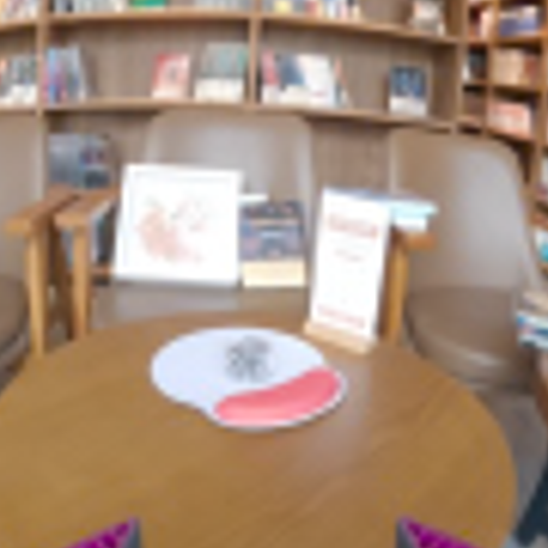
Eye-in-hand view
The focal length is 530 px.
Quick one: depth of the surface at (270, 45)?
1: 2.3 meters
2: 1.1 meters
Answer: 1
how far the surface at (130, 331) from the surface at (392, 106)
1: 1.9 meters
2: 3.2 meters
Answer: 1
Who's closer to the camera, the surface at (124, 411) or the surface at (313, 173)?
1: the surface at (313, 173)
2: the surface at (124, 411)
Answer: 2
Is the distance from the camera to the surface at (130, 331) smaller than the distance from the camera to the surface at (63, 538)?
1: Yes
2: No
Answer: 2
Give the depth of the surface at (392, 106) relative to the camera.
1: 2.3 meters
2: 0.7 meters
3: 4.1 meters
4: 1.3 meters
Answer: 1
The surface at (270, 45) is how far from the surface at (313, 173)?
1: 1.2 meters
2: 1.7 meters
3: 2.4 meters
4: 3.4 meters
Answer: 1
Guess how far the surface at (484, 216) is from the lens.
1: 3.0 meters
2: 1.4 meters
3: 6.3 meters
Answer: 2
